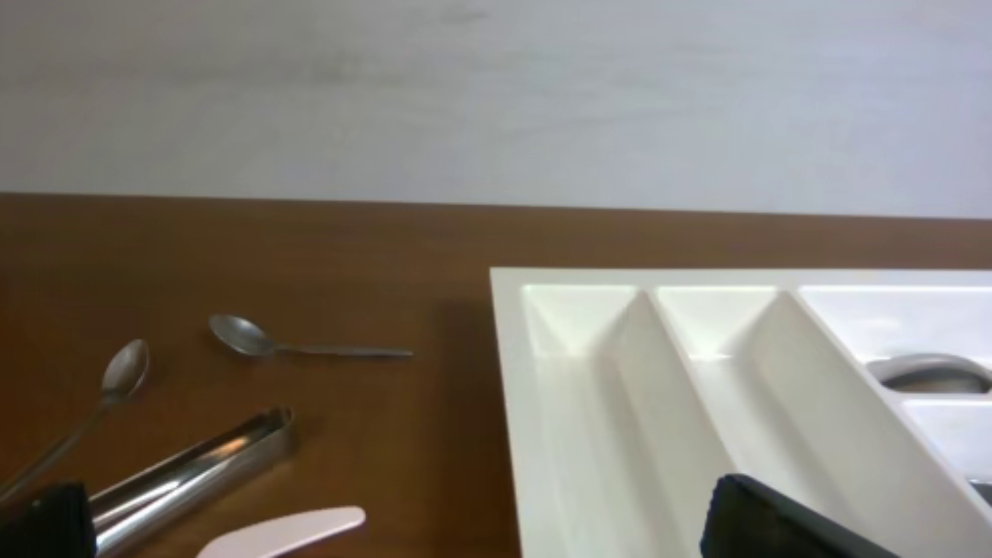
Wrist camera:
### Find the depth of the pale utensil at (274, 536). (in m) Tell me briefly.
Somewhere near 0.295 m.

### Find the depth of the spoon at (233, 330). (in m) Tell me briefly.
Somewhere near 0.422 m.

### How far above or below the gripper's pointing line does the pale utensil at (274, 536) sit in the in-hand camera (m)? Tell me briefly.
Estimate: 0.161 m down.

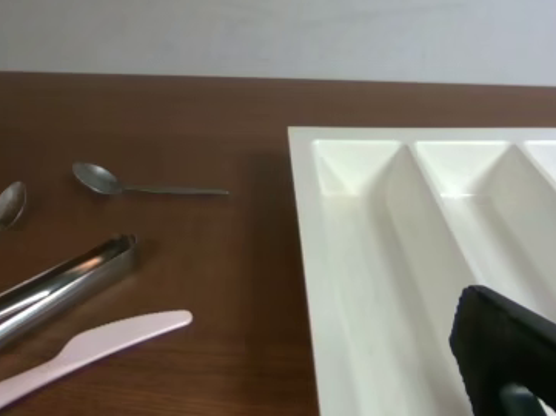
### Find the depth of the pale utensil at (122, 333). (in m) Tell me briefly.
Somewhere near 0.295 m.

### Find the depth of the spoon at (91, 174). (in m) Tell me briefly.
Somewhere near 0.422 m.

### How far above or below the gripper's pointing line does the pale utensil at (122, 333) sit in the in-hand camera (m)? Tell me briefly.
Estimate: 0.161 m down.

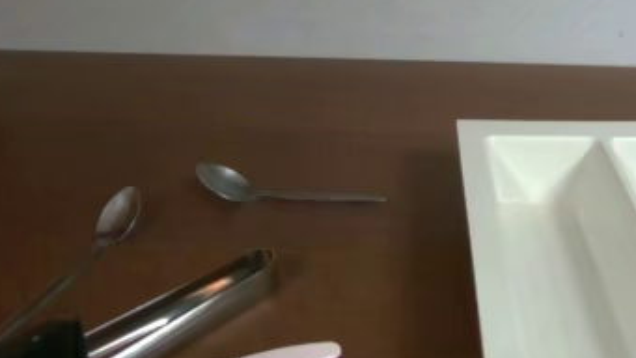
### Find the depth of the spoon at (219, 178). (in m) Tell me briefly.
Somewhere near 0.422 m.

